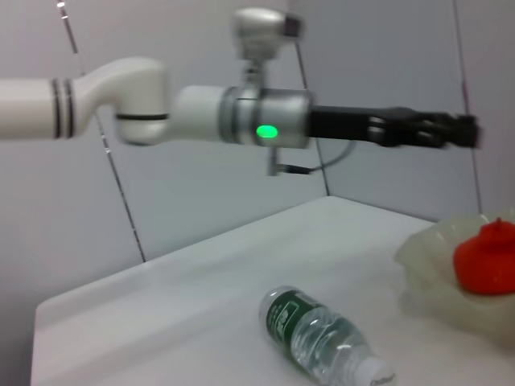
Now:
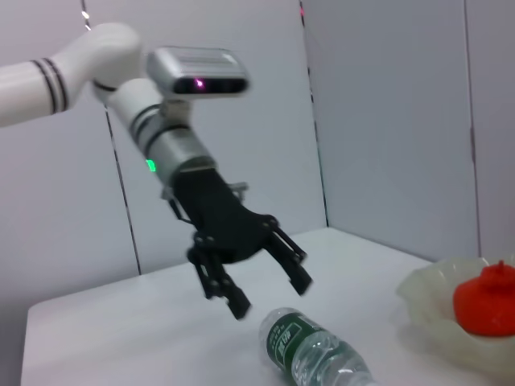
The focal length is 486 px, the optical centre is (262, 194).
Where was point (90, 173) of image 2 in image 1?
[81, 166]
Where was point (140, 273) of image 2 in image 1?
[144, 260]
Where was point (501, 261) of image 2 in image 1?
[499, 218]
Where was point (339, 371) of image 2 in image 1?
[337, 348]
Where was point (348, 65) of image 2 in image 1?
[331, 27]
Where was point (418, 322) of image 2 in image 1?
[418, 288]
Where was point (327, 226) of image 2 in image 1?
[328, 195]
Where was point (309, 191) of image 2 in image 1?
[305, 162]
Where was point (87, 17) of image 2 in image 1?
[57, 6]
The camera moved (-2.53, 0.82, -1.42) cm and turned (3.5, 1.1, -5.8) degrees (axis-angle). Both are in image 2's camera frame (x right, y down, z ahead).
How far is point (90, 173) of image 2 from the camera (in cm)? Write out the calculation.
Match in image 1: (81, 166)
Lens distortion: small
Corrected for the turn = (81, 166) rotated by (-3.5, -1.1, 5.8) degrees = (73, 177)
Disparity in x = 73 - 90 = -17 px
Pixels from centre = 73 - 262 = -189 px
Depth = (focal length * move right - pixels from centre * move ahead) / disparity = (486 * (-2.53) - (-189) * (-1.42)) / (-17) = (-1229.58 - 268.38) / (-17) = -1497.96 / (-17) = 88.1 cm
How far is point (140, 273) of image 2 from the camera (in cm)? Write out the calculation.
Match in image 1: (144, 260)
Lens distortion: small
Corrected for the turn = (144, 260) rotated by (-3.5, -1.1, 5.8) degrees = (125, 278)
Disparity in x = 125 - 140 = -15 px
Pixels from centre = 125 - 262 = -137 px
Depth = (focal length * move right - pixels from centre * move ahead) / disparity = (486 * (-2.53) - (-137) * (-1.42)) / (-15) = (-1229.58 - 194.54) / (-15) = -1424.12 / (-15) = 94.9 cm
